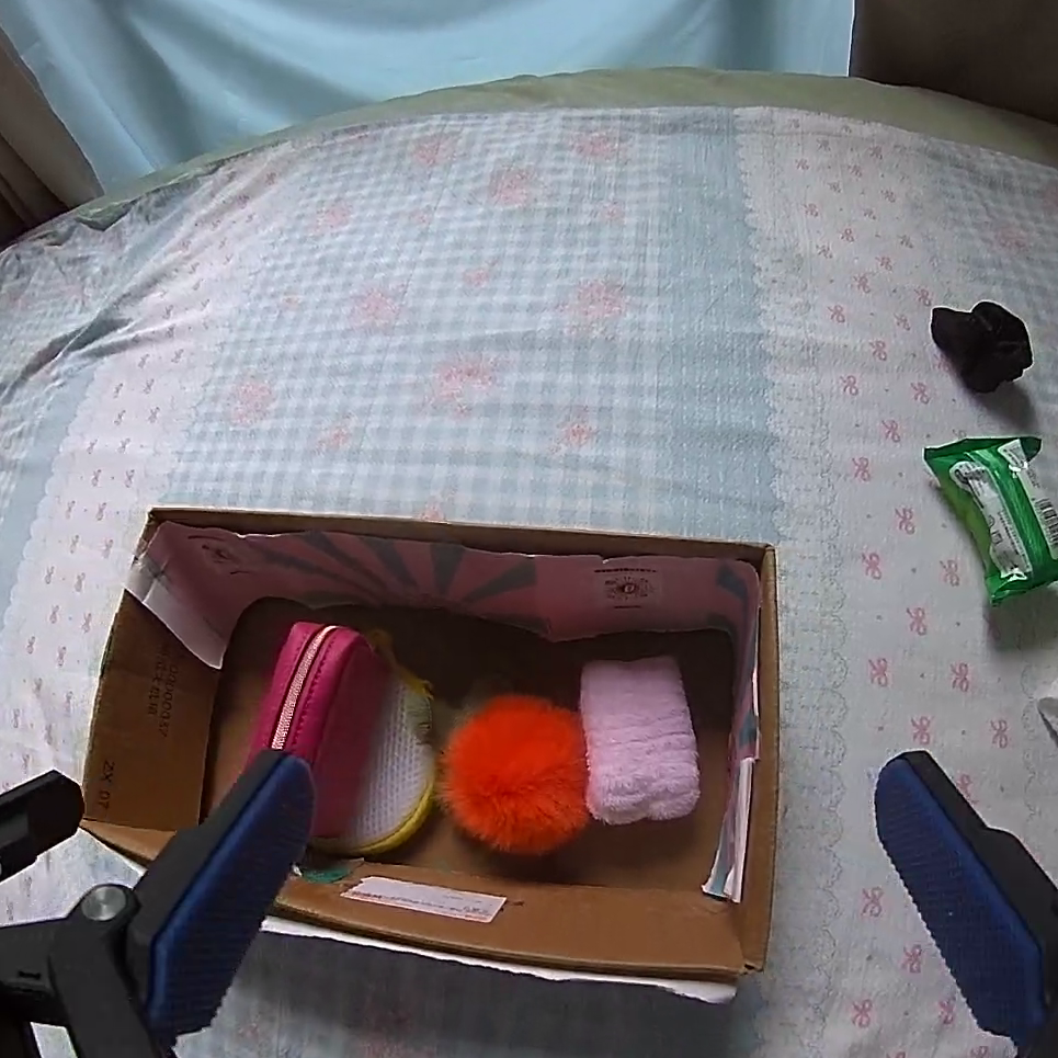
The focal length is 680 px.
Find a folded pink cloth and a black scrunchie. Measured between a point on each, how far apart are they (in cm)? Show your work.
Folded pink cloth: at (641, 740), depth: about 29.2 cm
Black scrunchie: at (981, 345), depth: about 36.1 cm
Offset in the image plane: about 31.6 cm
Depth offset = 36.1 - 29.2 = 6.9 cm
Distance = sqrt(offset in the image plane^2 + depth offset^2) = sqrt(31.6^2 + 6.9^2) = 32.3 cm
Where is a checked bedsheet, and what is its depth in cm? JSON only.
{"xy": [479, 313], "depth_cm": 44.8}
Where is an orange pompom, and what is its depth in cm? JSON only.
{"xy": [512, 768], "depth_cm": 28.3}
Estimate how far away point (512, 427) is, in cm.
41.1
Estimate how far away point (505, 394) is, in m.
0.420
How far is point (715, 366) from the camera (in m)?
0.409
